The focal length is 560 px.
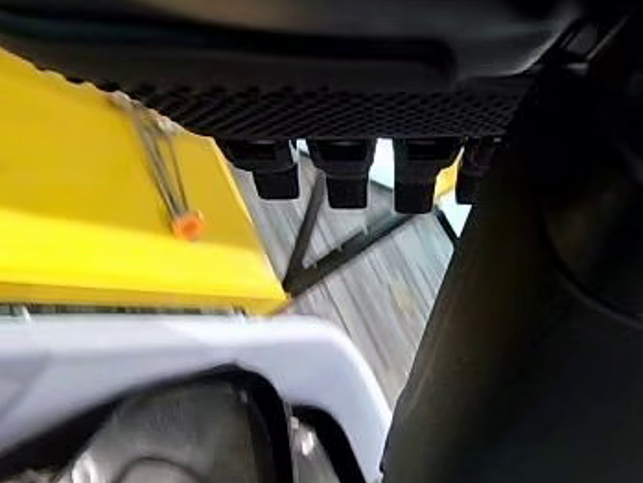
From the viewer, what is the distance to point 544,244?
2.32 inches

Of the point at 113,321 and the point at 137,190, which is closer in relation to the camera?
the point at 113,321

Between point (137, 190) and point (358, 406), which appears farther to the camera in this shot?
point (137, 190)

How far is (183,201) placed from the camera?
82.5 centimetres

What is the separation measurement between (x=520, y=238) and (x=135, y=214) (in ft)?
2.41

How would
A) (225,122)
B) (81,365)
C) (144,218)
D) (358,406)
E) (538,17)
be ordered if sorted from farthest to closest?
1. (144,218)
2. (358,406)
3. (81,365)
4. (225,122)
5. (538,17)

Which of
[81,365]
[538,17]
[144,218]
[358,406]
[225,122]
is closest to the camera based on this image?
[538,17]

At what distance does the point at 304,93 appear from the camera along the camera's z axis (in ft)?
0.25

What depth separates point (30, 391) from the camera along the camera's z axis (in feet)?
0.93

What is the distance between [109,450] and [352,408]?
0.22m

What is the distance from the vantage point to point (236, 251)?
2.808ft

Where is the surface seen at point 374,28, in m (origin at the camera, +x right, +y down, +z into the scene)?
(0.006, -0.022, 0.057)

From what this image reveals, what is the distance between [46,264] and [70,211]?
0.08 meters

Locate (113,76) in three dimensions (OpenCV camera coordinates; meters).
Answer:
(-0.023, -0.019, 0.067)

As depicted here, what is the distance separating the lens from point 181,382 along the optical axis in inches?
14.28

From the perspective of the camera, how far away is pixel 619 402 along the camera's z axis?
0.191 feet

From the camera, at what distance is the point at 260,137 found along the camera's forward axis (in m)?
0.09

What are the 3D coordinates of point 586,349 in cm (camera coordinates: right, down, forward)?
(2.9, 1.2, 5.8)

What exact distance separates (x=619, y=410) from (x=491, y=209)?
2.7 cm

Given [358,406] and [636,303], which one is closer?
[636,303]

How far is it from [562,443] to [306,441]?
414 millimetres

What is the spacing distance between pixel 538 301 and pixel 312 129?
0.04m

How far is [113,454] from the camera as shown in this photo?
31.1 cm
